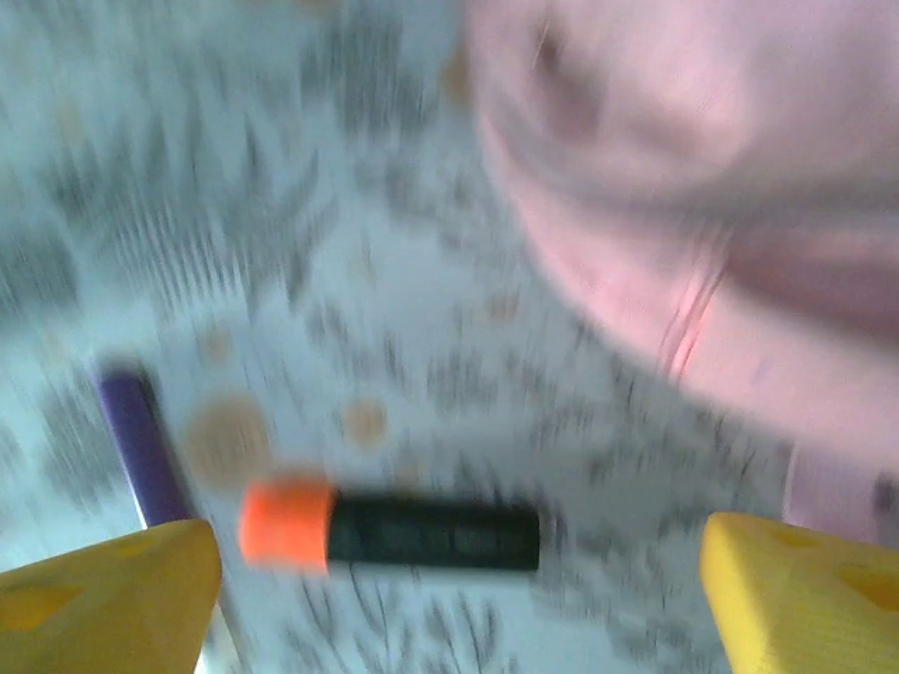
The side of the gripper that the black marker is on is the left.
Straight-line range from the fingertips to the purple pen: 17.3cm.
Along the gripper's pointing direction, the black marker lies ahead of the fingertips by 7.0cm.
